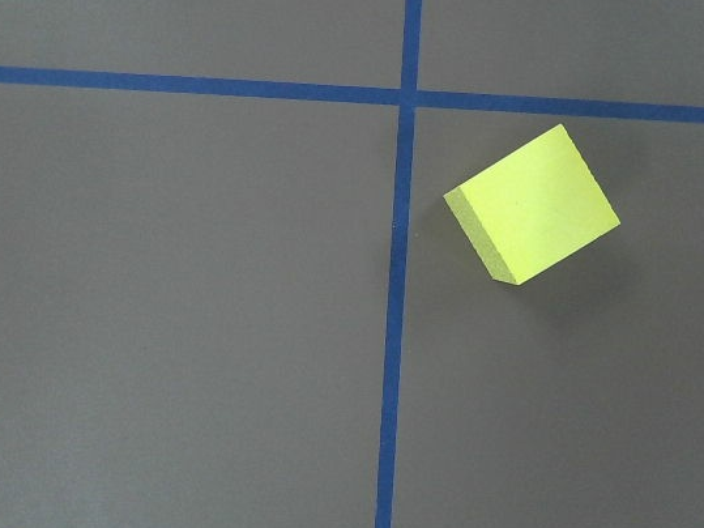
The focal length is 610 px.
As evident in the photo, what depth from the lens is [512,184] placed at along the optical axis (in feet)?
1.013

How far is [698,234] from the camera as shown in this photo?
367 mm

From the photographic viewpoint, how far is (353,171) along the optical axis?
0.369 m

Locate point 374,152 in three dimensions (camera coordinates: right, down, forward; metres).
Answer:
(0.014, -0.068, 0.368)

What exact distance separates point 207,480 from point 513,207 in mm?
246

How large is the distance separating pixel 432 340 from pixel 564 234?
0.107m

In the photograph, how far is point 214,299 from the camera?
1.223 feet

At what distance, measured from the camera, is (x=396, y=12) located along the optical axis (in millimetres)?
364

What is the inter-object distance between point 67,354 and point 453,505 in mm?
256

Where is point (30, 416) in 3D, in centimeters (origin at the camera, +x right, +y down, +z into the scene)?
(-19.8, 9.4, 37.8)

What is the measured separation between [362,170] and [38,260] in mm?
206

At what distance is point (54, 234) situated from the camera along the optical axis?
1.224 ft

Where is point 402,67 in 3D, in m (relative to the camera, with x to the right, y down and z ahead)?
(0.031, -0.119, 0.365)

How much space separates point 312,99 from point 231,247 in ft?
0.336

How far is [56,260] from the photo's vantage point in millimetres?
374

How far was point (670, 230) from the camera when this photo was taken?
0.368 meters

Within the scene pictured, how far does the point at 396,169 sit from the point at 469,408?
15.4 centimetres

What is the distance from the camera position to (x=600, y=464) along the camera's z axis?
37.5 centimetres
